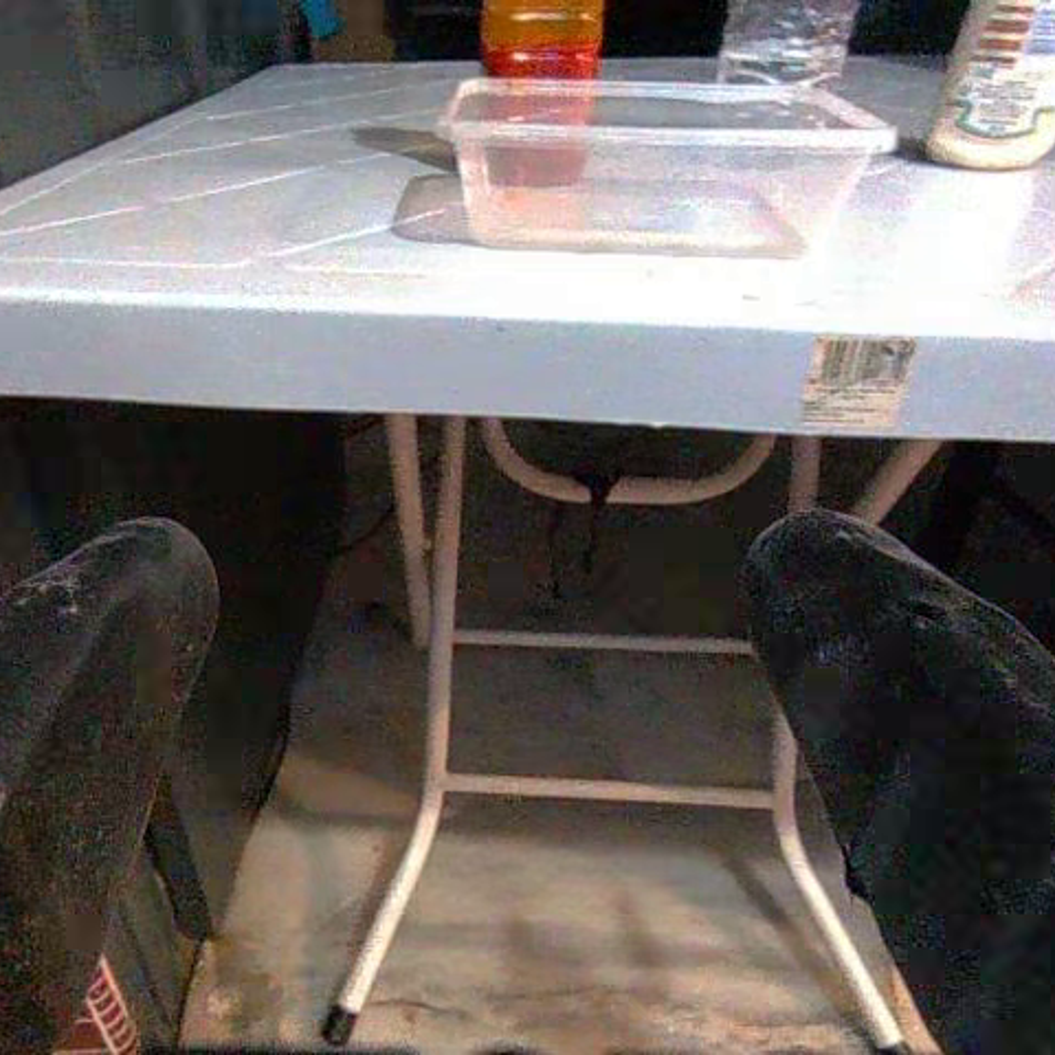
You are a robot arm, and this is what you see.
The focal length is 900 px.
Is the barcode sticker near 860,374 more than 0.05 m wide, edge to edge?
No.
